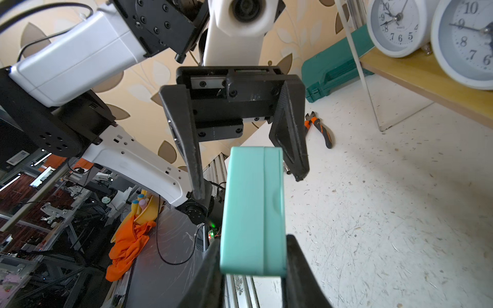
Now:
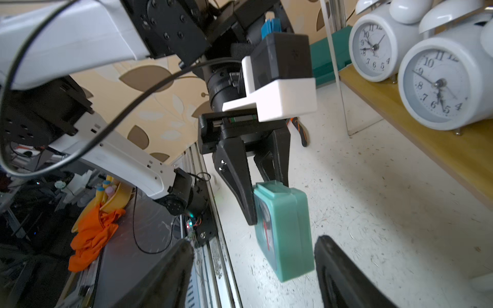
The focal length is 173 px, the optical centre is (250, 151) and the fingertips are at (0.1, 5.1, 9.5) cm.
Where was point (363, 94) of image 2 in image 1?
[391, 73]
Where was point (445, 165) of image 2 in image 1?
out of view
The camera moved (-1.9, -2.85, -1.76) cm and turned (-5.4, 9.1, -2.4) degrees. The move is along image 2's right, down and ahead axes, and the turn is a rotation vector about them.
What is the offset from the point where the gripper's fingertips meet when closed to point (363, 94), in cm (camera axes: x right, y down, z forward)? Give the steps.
Same point in image 1: (391, 73)
Lens distortion: small
Corrected for the turn = (391, 73) rotated by (5.4, -9.1, 2.4) degrees = (358, 68)
Disparity in y = 68 - 94 = -26 px
Pixels from centre = 68 - 151 = -83 px
Depth = (focal length · move down - pixels from centre · move ahead) / disparity = (173 · (-2.85) - (-83) · (-1.76)) / (-26) = (-493.05 - 146.08) / (-26) = -639.13 / (-26) = 24.6 cm
Right of the camera ≈ 16.1 cm
Down from the camera ≈ -7.5 cm
Offset = (right, down, depth) - fingertips = (16.1, -7.5, 24.6) - (0.1, 5.1, 9.5) = (16.0, -12.6, 15.1) cm
Between the fingers? no
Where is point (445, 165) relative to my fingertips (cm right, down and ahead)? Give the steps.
Same point in image 1: out of view, so can't triangulate
Depth ≈ 16.4 cm
Right of the camera = (x - centre x) · depth / focal length = (445 - 250) · 16.4 / 173 = 18.5 cm
Down from the camera = (y - centre y) · depth / focal length = (165 - 151) · 16.4 / 173 = 1.3 cm
Offset = (right, down, depth) - fingertips = (18.5, 1.3, 16.4) - (0.1, 5.1, 9.5) = (18.4, -3.8, 6.9) cm
Between the fingers? no
